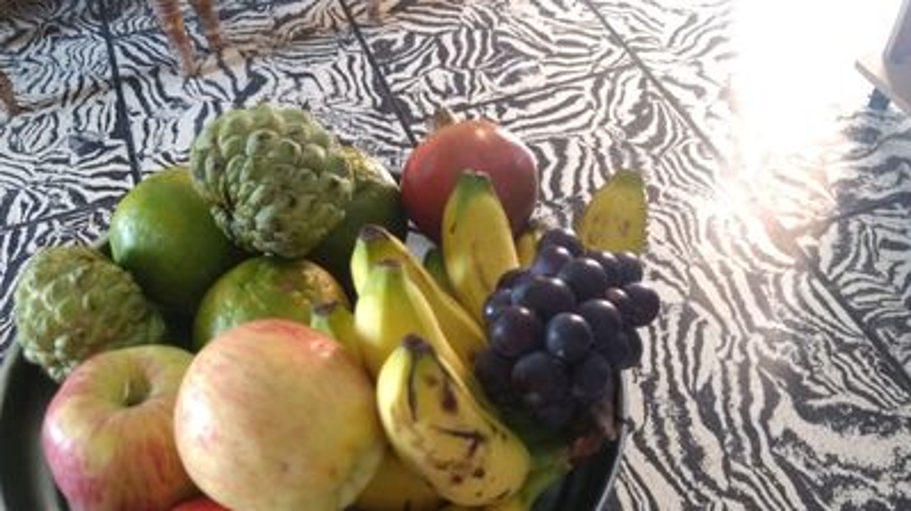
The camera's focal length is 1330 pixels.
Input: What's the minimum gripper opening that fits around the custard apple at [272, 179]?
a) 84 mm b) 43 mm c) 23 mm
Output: a) 84 mm
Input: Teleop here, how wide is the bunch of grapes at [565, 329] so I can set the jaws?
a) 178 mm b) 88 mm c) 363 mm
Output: b) 88 mm
